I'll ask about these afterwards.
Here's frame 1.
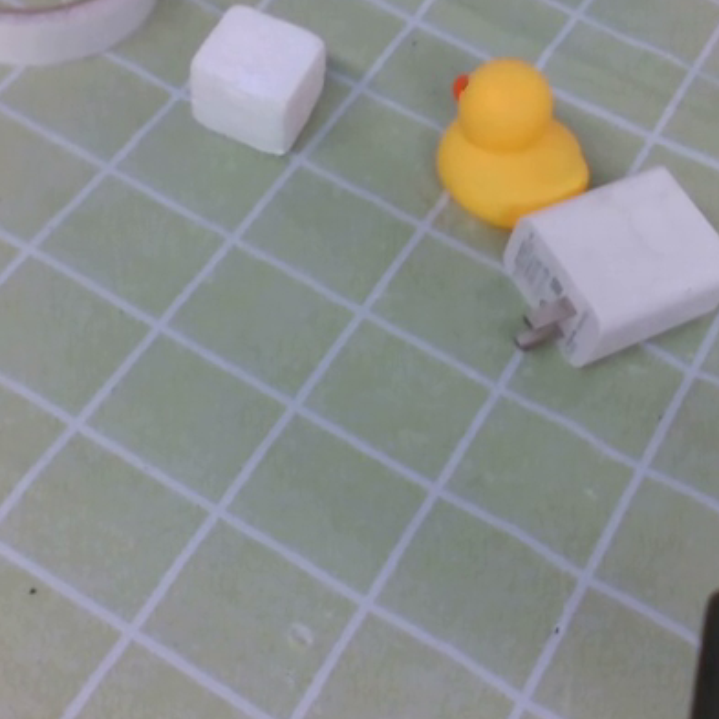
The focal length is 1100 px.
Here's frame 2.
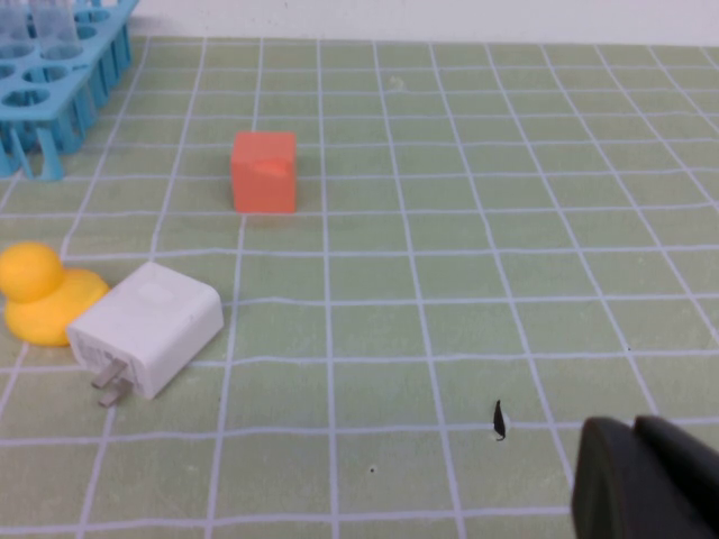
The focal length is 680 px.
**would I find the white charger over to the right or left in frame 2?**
Left

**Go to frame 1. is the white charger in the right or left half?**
Right

